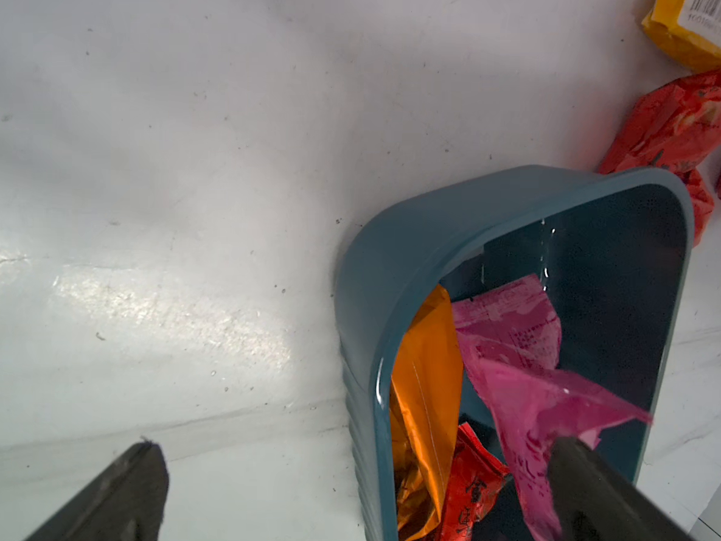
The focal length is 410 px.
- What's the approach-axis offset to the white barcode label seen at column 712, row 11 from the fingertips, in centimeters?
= 15.6
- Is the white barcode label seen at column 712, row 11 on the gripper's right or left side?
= right
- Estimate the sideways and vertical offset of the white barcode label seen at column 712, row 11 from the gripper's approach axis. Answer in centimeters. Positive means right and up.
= 18.2, 8.4
